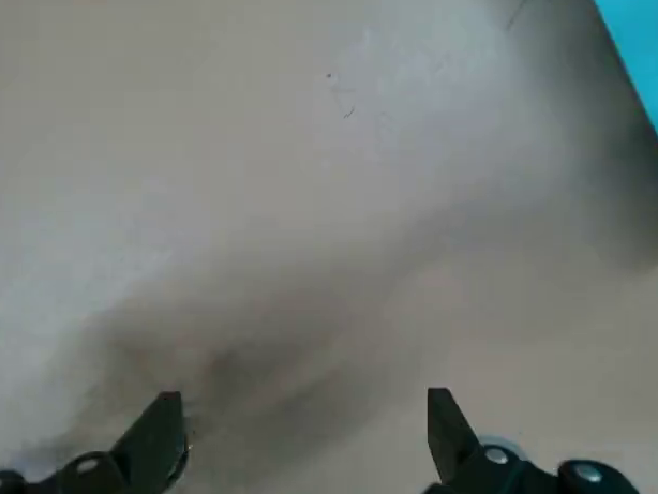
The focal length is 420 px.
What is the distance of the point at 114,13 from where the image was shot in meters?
0.27

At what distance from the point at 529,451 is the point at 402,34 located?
300mm

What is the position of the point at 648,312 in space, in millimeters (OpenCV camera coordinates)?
(216, 44, 276)

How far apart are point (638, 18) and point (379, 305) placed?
22.4 centimetres

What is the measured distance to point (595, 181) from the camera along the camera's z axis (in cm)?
26.9

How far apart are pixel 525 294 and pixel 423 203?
0.307 ft

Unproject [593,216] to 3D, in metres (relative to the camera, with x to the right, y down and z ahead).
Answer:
(0.175, -0.020, 0.271)

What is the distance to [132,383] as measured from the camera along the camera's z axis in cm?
30.2

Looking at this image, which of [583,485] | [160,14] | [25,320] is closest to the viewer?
[583,485]

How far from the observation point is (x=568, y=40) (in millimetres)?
259

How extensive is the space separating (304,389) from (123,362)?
0.13 m

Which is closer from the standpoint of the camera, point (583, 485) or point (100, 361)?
point (583, 485)

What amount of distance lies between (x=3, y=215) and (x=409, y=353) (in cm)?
30.0

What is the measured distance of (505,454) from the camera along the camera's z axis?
0.310ft

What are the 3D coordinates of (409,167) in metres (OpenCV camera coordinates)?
(0.053, -0.052, 0.274)

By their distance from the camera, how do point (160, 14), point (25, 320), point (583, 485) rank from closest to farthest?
point (583, 485)
point (160, 14)
point (25, 320)

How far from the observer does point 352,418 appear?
0.30 metres

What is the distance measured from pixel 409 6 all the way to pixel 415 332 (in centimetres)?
21.4

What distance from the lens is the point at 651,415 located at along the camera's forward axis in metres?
0.28

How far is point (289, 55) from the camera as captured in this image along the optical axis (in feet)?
0.88

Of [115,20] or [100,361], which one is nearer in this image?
[115,20]

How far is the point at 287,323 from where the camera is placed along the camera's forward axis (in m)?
0.29

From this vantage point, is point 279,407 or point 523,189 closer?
point 523,189
